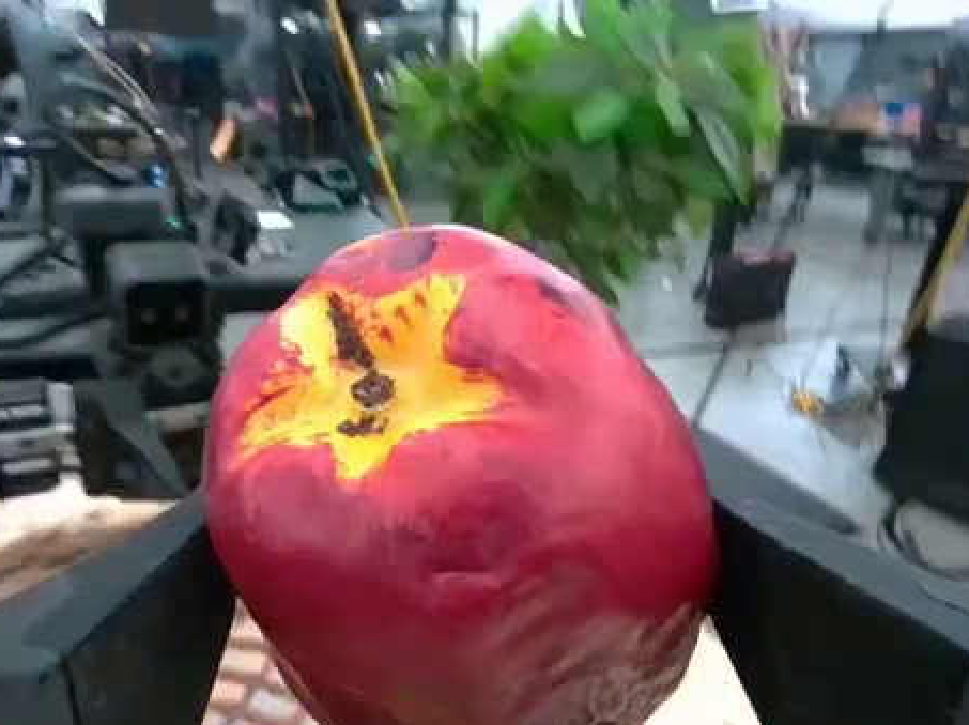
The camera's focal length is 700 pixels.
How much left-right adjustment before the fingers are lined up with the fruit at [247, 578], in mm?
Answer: I'd say 30 millimetres to the left.
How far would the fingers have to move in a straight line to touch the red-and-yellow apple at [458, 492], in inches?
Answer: Something like 1.4 inches.
